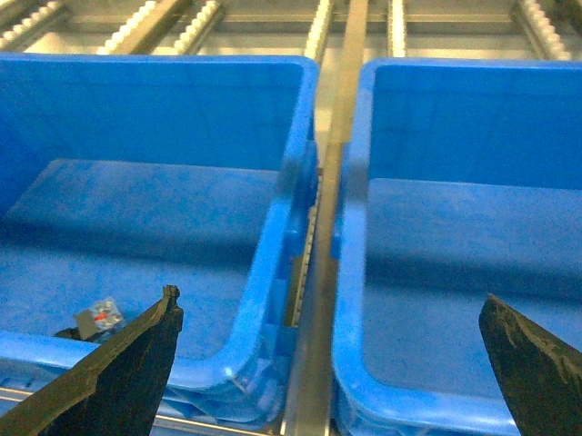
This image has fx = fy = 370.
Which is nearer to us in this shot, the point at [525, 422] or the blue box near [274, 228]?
Looks like the point at [525, 422].
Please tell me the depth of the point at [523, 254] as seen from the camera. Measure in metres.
Roughly 0.394 metres from the viewpoint.
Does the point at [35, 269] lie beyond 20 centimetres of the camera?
Yes
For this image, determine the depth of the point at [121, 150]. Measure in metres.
The point at [121, 150] sits about 0.502 metres away.
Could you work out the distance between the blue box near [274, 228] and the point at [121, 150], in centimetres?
Roughly 36.8 centimetres.
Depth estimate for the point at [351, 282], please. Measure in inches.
8.1 inches, roughly.
